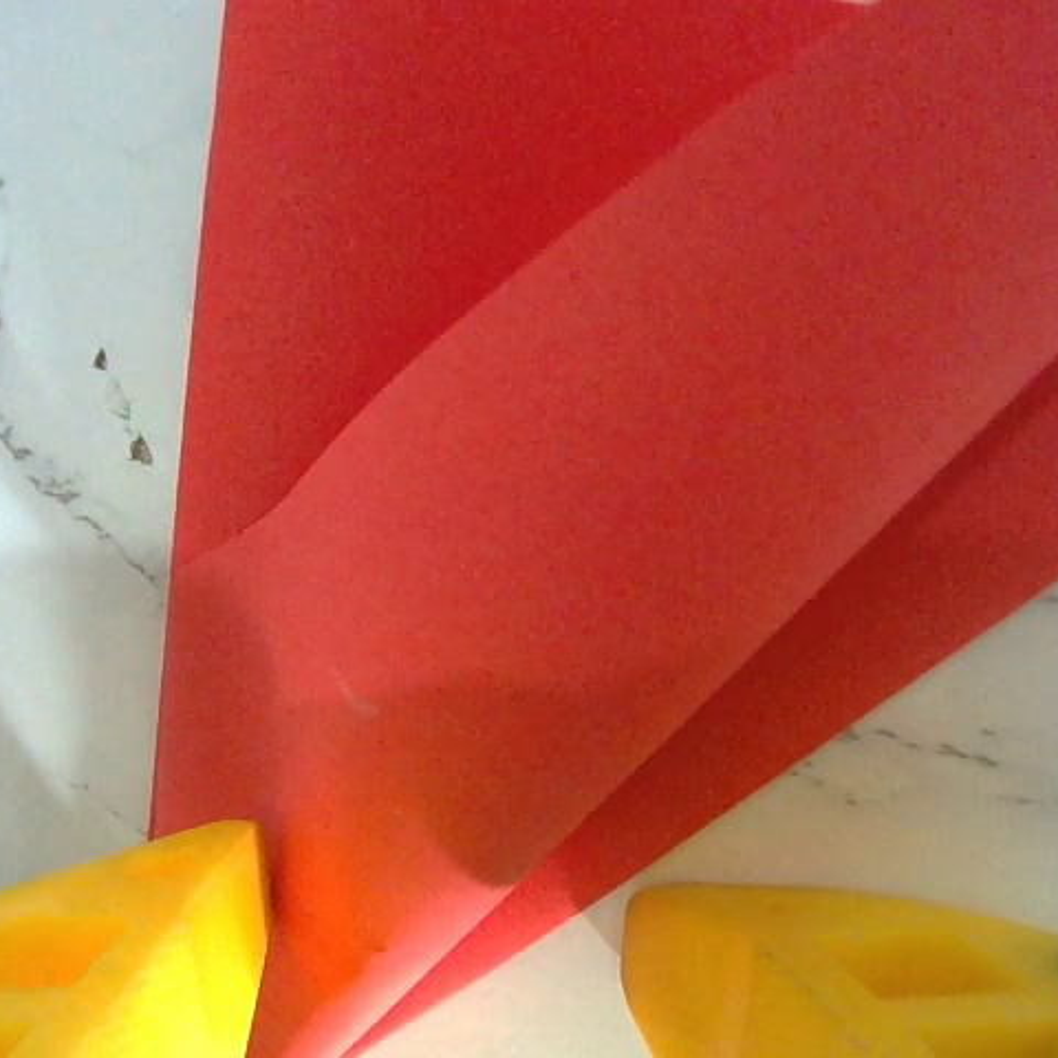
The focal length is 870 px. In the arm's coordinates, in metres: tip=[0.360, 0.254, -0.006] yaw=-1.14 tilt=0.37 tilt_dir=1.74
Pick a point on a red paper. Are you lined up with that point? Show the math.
Red paper: at (596, 490)
Going straight down, the gripper lands at: (481, 871)
Error right in the image ~ 0.014 m
Error up in the image ~ 0.047 m
Image right, in the arm's axes = (cos(yaw), sin(yaw)) = (cos(-1.14), sin(-1.14)) = (0.418, -0.909)
Image up, in the arm's axes = (-sin(yaw), cos(yaw)) = (0.909, 0.418)
Move = error right * image right + error up * image up = 0.014 * (0.418, -0.909) + 0.047 * (0.909, 0.418) = (0.049, 0.007) m
Goal = tip + move = (0.360, 0.254) + (0.049, 0.007) = (0.409, 0.261) m
Distance to move = sqrt(0.049**2 + 0.007**2) = 0.049 m
Lined up (within 0.02 m)? 0.049 >= 0.02, so no
